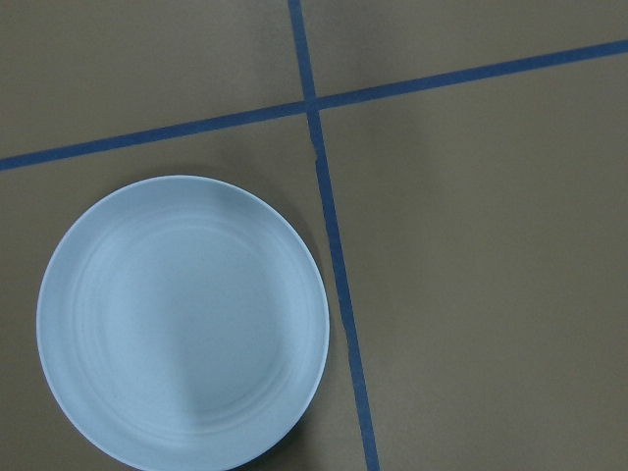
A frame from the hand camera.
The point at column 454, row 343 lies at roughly 0.363 m from the camera.
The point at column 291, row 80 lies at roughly 0.373 m from the camera.
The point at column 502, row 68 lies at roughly 0.364 m from the camera.
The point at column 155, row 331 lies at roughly 0.374 m from the camera.
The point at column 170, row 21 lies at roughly 0.379 m from the camera.
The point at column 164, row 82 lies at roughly 0.379 m from the camera.
